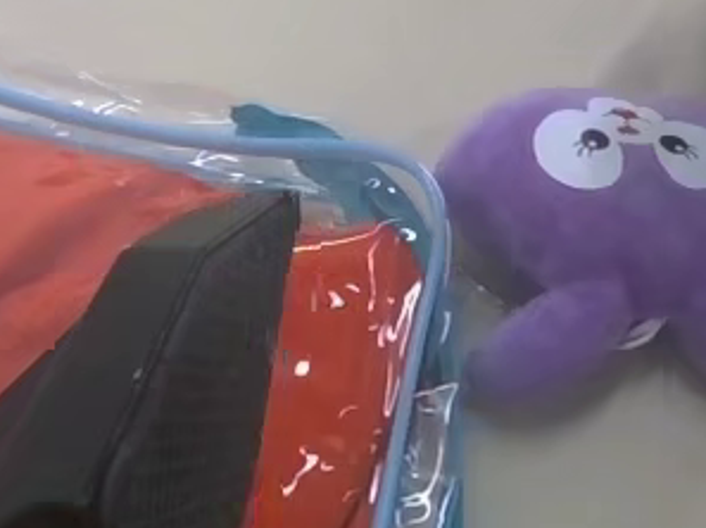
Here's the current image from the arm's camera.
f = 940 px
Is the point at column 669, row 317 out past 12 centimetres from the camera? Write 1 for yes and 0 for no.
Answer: 1
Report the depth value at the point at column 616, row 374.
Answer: 26.8 centimetres
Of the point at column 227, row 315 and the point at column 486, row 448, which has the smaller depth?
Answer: the point at column 227, row 315
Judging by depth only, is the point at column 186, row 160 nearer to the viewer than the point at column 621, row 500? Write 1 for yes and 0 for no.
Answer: 0
